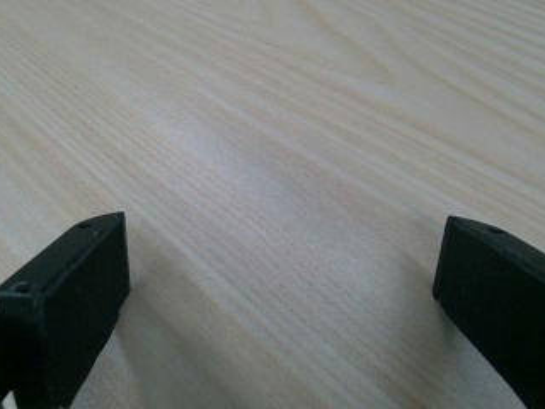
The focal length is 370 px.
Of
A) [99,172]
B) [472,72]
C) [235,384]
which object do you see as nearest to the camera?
[235,384]

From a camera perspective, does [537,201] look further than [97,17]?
No

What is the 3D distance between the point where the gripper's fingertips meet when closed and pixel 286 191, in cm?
1.3

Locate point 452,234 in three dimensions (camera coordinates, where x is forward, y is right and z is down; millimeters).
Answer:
(87, 40, 7)

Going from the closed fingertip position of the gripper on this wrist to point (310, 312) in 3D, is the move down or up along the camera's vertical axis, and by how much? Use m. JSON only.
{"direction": "down", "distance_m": 0.023}

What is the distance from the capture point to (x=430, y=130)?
0.13m

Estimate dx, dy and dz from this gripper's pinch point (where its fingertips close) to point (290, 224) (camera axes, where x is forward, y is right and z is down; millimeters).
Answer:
(0, 5, -1)

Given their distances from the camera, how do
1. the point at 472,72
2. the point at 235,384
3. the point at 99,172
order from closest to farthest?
the point at 235,384 → the point at 99,172 → the point at 472,72

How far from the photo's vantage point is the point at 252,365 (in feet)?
0.31

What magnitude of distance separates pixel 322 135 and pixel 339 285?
5.2 cm

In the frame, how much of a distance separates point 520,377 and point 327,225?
0.06 meters

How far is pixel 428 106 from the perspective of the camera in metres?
0.14

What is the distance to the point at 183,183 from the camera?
4.62 inches

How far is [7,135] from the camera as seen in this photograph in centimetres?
12.2

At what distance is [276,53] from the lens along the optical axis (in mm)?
147

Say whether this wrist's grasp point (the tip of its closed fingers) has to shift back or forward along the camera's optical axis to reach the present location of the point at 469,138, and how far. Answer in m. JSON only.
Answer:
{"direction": "forward", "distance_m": 0.021}

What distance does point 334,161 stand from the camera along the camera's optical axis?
0.411 feet

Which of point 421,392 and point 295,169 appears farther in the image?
point 295,169

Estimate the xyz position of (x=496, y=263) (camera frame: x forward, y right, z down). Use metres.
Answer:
(0.074, 0.043, 0.011)

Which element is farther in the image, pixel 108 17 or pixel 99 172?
pixel 108 17

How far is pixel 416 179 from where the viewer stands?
0.406 feet

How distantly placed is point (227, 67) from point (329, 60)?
4.0 cm

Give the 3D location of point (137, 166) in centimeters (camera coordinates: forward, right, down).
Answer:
(11.9, -4.5, -1.3)

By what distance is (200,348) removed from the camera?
0.312 ft

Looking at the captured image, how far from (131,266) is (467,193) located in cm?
10.7

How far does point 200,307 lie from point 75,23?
133 millimetres

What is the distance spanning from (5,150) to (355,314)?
0.406ft
